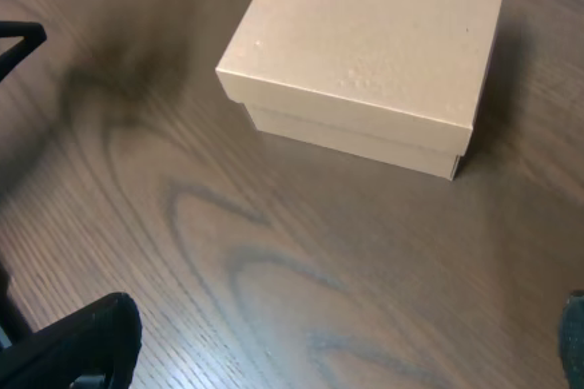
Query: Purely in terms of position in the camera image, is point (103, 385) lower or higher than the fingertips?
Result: lower
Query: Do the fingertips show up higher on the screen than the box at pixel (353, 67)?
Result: no
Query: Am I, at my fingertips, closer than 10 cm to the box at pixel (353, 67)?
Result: no
